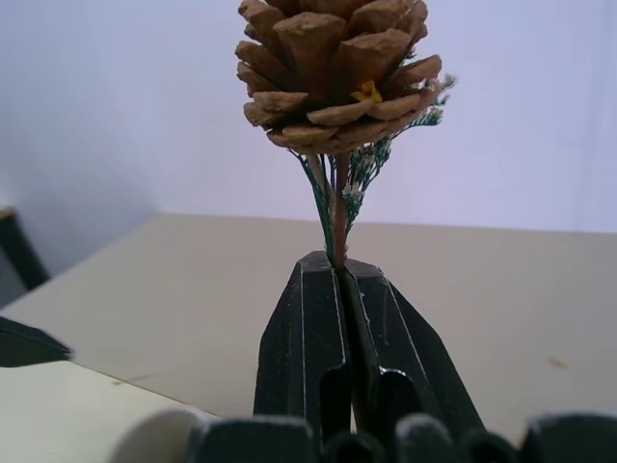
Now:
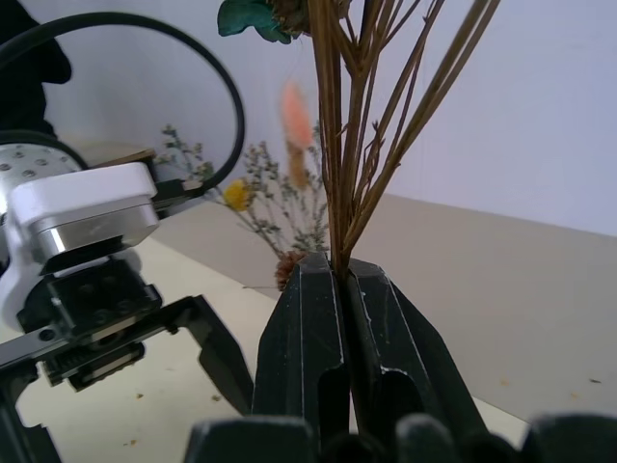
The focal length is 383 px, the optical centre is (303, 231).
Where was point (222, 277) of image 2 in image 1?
[96, 372]
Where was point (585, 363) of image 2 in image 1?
[533, 396]
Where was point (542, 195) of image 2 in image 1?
[446, 195]
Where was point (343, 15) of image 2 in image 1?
moved
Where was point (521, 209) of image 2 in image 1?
[429, 214]
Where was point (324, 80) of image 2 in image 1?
moved
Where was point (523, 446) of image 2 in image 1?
on the gripper
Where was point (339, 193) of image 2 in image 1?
moved
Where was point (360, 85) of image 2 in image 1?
moved
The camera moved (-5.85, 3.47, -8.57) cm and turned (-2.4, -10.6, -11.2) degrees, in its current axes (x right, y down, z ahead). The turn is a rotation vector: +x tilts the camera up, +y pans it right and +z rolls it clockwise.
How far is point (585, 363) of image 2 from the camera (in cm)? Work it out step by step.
In image 1: (533, 396)
Lens distortion: small
Corrected for the turn = (533, 396) rotated by (2.4, 10.6, 11.2) degrees = (594, 451)
Disparity in y = 451 - 363 = 88 px
Pixels from centre = 451 - 231 = 220 px
Depth = (focal length × move down - pixels from centre × move ahead) / disparity = (383 × 3.47 - 220 × (-8.57)) / 88 = (1329.01 - (-1885.4)) / 88 = 3214.41 / 88 = 36.5 cm
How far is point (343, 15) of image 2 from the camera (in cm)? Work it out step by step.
In image 1: it moved, so can't triangulate
Depth ≈ 7.8 cm
